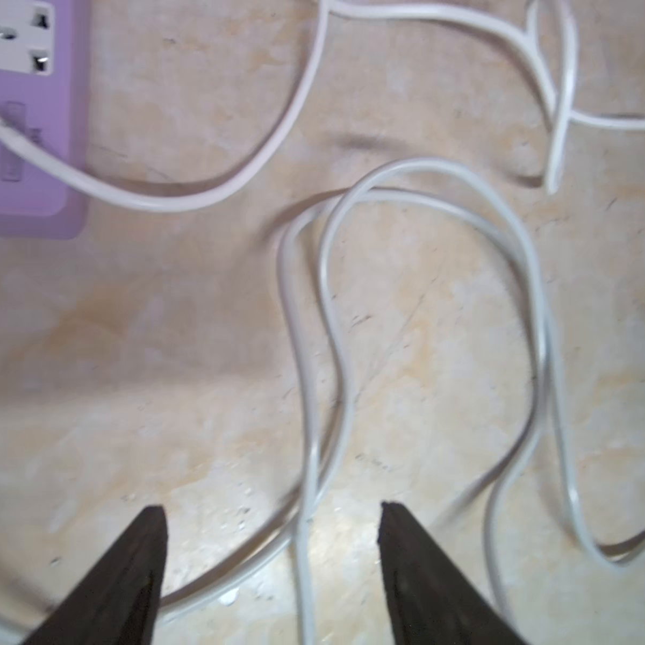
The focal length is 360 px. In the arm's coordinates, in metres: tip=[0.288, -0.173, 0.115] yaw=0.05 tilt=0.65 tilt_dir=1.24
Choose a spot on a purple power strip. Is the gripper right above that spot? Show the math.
Purple power strip: pixel (23, 68)
Spot straight below the gripper: (218, 444)
Error right in the image ≈ -0.093 m
Error up in the image ≈ 0.164 m
Image right, in the arm's axes = (cos(yaw), sin(yaw)) = (cos(0.05), sin(0.05)) = (0.999, 0.050)
Image up, in the arm's axes = (-sin(yaw), cos(yaw)) = (-0.050, 0.999)
Move = error right × image right + error up × image up = -0.093 × (0.999, 0.050) + 0.164 × (-0.050, 0.999) = (-0.101, 0.159) m
New position = tip + move = (0.288, -0.173) + (-0.101, 0.159) = (0.187, -0.014) m
Length of the move = √((-0.101)² + 0.159²) = 0.188 m
Lined up (within 0.02 m)? 0.188 ≥ 0.02, so no
